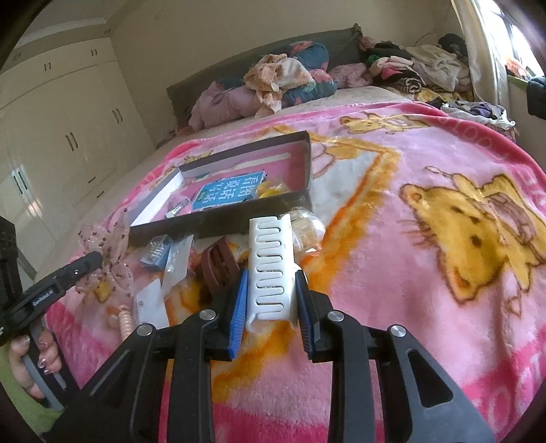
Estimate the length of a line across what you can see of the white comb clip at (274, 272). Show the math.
Actual size ≈ 2.5 cm
Edges: (248, 272), (294, 273)
Apparent size = √((294 - 248)² + (273 - 272)²) = 46 px
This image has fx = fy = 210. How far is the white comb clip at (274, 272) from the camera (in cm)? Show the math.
Distance from the camera = focal length × actual size / apparent size = 210 × 2.5 / 46 = 11.4 cm
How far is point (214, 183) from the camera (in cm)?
36.6
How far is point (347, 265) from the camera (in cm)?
15.4
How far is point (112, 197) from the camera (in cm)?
83.1
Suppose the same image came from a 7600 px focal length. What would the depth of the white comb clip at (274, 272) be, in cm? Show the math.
Distance from the camera = focal length × actual size / apparent size = 7600 × 2.5 / 46 = 413.0 cm
